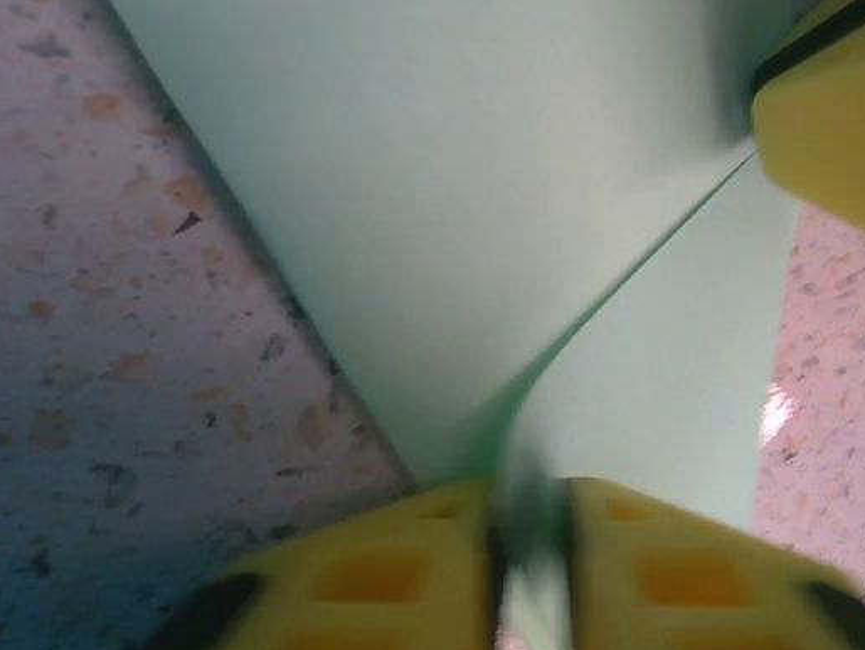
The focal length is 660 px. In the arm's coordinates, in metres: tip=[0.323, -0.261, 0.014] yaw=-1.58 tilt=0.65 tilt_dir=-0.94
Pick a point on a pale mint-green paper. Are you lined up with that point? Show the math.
Pale mint-green paper: pixel (458, 78)
Spot straight below the gripper: (531, 506)
Gap right in the image ≈ -0.010 m
Gap up in the image ≈ 0.059 m
Image right, in the arm's axes = (cos(yaw), sin(yaw)) = (cos(-1.58), sin(-1.58)) = (-0.009, -1.000)
Image up, in the arm's axes = (-sin(yaw), cos(yaw)) = (1.000, -0.009)
Move = gap right × image right + gap up × image up = -0.010 × (-0.009, -1.000) + 0.059 × (1.000, -0.009) = (0.059, 0.009) m
New position = tip + move = (0.323, -0.261) + (0.059, 0.009) = (0.382, -0.252) m
Length of the move = √(0.059² + 0.009²) = 0.060 m
Lined up (within 0.02 m)? 0.060 ≥ 0.02, so no
